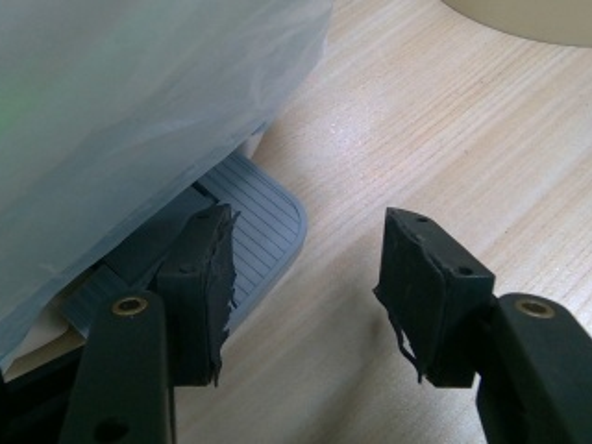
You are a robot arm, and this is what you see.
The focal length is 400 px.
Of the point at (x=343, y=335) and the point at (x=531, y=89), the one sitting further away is the point at (x=531, y=89).
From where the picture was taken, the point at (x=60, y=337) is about 11 cm away.
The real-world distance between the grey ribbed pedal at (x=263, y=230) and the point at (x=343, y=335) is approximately 4 cm.
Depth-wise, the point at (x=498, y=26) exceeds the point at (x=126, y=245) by 7 cm.
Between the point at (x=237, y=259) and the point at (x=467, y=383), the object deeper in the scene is the point at (x=237, y=259).
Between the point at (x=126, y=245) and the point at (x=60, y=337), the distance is 3 cm.
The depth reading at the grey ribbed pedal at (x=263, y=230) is 13 cm.
